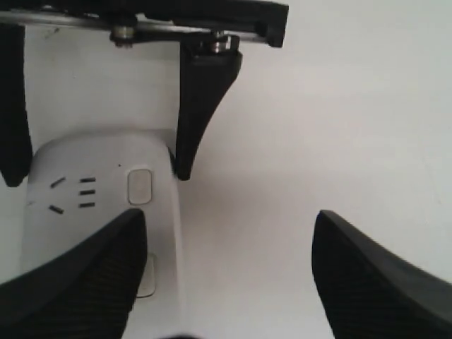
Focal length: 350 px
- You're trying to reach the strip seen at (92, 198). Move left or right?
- Confirmed: left.
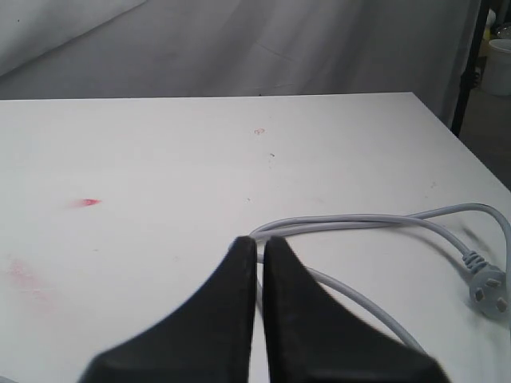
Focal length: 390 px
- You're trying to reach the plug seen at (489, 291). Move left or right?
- Confirmed: right.
